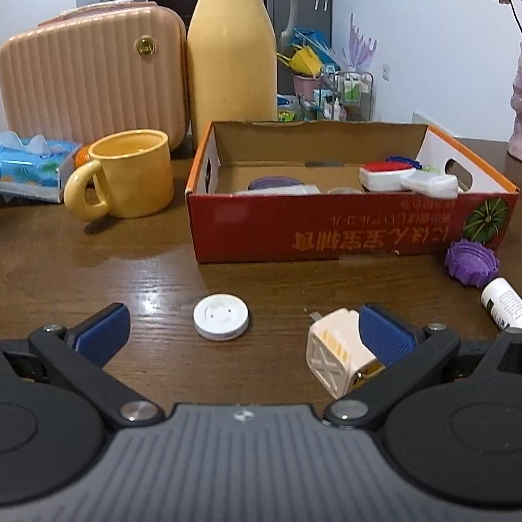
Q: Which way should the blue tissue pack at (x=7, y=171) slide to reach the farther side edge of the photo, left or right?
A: right
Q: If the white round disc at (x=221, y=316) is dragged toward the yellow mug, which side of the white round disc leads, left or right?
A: left
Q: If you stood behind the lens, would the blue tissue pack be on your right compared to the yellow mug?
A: no
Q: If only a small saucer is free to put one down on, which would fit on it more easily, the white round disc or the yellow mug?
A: the white round disc
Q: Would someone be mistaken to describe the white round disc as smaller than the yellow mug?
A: no
